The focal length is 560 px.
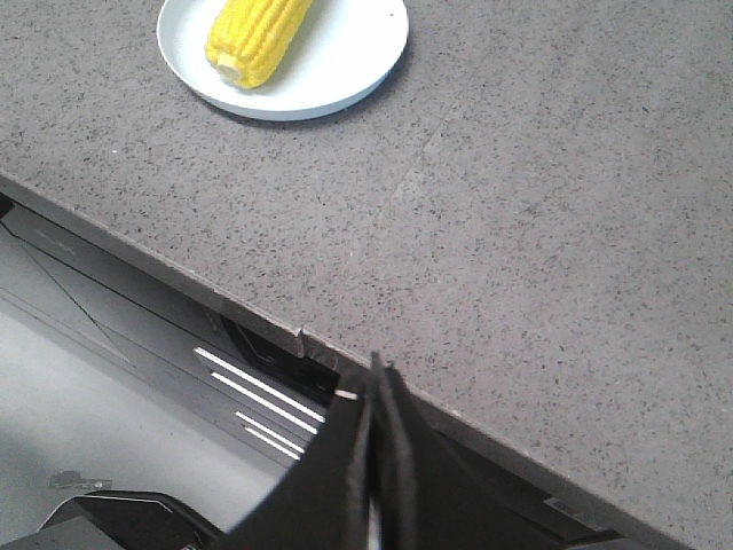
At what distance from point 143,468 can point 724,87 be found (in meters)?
1.184

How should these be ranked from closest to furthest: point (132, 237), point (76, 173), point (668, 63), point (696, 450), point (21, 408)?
point (696, 450)
point (132, 237)
point (76, 173)
point (668, 63)
point (21, 408)

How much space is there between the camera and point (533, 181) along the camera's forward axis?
37.7 centimetres

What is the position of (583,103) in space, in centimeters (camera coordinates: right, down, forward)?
(16.1, -11.5, 41.4)

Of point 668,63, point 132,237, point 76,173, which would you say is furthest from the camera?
point 668,63

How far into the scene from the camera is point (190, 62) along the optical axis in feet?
1.365

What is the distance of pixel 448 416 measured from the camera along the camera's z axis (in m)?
0.300

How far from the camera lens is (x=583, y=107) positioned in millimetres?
413

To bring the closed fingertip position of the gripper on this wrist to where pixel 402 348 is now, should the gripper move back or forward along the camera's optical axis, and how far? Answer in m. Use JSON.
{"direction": "forward", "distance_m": 0.198}

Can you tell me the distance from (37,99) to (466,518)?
0.438 m

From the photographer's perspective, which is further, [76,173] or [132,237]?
[76,173]

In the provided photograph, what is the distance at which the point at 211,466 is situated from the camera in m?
1.181

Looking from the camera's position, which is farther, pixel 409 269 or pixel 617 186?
pixel 617 186

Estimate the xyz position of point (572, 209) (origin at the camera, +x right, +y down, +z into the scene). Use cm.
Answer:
(13.5, -3.4, 36.6)

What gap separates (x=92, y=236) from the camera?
36.7 cm

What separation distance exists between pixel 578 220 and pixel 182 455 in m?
1.067

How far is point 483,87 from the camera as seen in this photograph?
42.0 cm

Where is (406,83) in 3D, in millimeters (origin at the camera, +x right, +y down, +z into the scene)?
(32, -133, 420)

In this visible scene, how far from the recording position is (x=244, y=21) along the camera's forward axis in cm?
38.4

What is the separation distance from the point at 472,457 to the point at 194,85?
30.7 cm

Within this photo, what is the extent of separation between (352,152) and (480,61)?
0.135 meters

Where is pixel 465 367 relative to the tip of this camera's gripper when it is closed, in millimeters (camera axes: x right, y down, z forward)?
(53, 26, 194)

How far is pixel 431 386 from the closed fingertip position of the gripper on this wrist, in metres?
0.194

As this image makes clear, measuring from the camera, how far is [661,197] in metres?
0.373

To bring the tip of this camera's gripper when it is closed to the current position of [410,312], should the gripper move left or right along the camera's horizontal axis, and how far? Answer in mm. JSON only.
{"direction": "right", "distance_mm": 25}

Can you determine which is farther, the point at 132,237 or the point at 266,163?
the point at 266,163

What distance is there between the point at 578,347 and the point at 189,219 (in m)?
0.244
